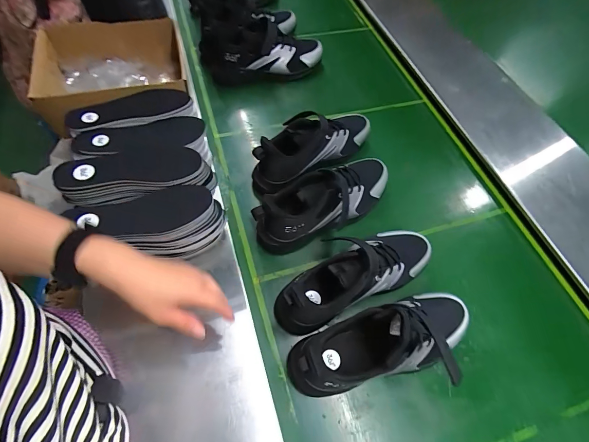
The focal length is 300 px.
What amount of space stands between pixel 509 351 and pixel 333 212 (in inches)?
14.54

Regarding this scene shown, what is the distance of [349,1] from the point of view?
2.937 ft

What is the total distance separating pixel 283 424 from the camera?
1.378 feet

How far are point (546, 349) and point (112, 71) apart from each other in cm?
97.1

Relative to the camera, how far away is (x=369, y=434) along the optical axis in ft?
1.37

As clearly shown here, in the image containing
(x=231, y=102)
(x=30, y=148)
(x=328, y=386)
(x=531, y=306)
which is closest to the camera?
(x=328, y=386)

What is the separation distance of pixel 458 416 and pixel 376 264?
0.25m

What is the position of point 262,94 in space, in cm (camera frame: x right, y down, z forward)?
(-8.2, -32.4, 76.0)

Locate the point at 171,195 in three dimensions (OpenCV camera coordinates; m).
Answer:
(-0.186, -0.039, 0.451)

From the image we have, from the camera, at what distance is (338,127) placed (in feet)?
1.93

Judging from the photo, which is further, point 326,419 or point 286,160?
point 286,160

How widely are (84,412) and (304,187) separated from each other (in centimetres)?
38.8

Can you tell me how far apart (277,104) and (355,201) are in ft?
1.29

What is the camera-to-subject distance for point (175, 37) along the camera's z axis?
0.62m

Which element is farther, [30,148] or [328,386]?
[30,148]

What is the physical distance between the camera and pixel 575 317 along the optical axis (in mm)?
523

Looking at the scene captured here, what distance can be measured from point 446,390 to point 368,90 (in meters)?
0.69

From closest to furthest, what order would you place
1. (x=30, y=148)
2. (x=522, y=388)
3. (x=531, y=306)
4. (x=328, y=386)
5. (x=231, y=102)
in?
(x=328, y=386), (x=522, y=388), (x=531, y=306), (x=231, y=102), (x=30, y=148)

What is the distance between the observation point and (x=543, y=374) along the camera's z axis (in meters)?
0.47

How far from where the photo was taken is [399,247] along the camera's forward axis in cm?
51.4

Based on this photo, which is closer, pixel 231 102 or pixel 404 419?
pixel 404 419

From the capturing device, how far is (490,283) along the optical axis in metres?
0.56

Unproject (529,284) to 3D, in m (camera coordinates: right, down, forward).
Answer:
(0.439, 0.119, 0.556)
